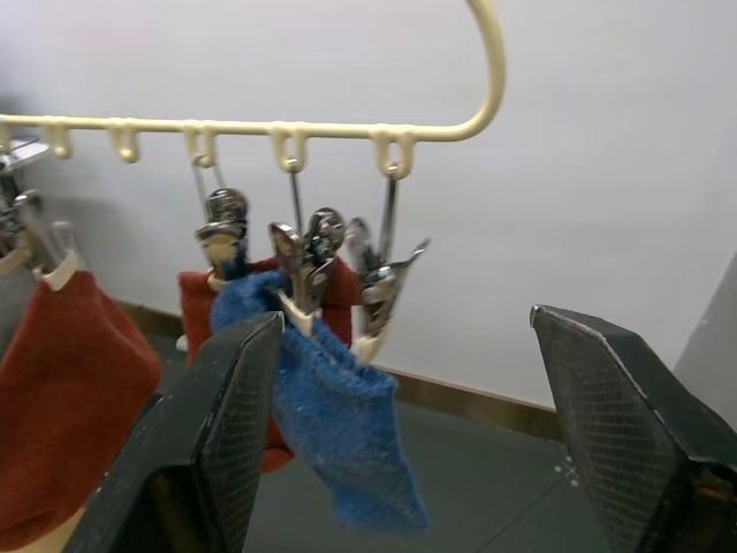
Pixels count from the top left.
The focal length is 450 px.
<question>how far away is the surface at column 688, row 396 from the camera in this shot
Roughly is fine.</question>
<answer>approx. 67 millimeters</answer>
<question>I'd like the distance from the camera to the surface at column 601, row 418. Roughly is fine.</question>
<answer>approx. 76 millimeters</answer>
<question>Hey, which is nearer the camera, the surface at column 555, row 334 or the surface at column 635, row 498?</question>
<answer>the surface at column 635, row 498</answer>
